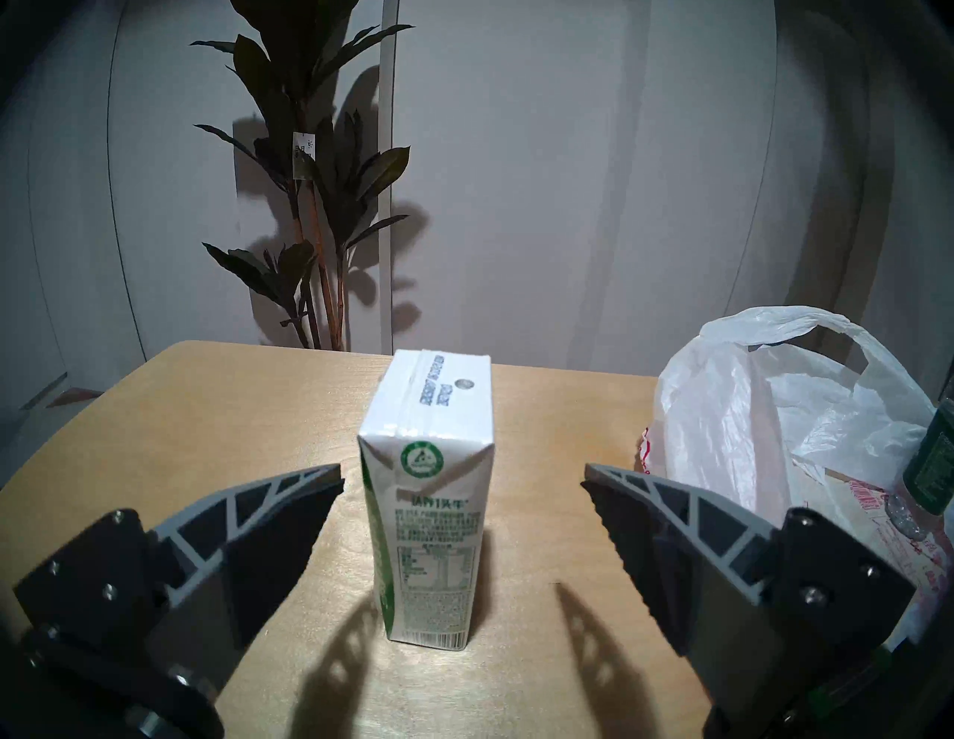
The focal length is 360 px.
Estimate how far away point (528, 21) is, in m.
1.027
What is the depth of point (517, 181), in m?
1.283
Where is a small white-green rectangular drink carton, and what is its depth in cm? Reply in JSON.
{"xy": [425, 437], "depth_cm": 9.0}
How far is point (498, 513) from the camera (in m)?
0.216
